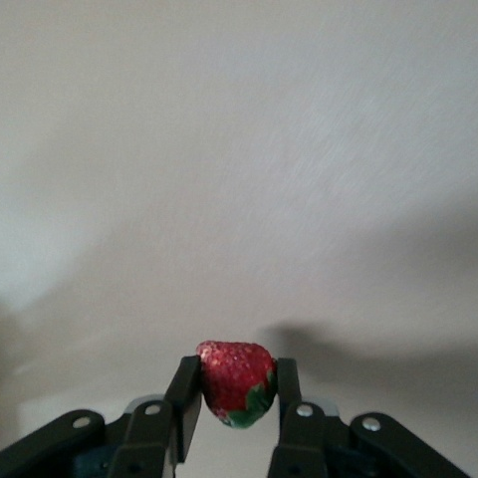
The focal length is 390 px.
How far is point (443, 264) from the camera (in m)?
0.158
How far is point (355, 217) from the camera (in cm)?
17.2
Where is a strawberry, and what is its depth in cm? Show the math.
Pixel: (238, 368)
Endpoints: (236, 343), (236, 427)
Span in the image = 427 - 343 = 84 px
True span ≈ 3.1 cm
Distance = focal length * true span / span in the image = 390 * 3.1 / 84 = 14.4 cm
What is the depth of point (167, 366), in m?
0.232
